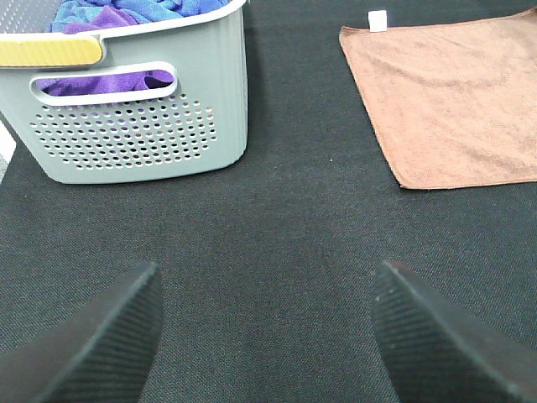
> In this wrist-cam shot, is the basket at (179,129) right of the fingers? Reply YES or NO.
NO
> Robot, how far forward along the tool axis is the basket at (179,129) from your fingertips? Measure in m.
Close to 0.305 m.
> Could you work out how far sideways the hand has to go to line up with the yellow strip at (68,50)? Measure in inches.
Something like 5.9 in to the left.
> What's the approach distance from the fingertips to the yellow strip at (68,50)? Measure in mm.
About 237 mm along the axis.
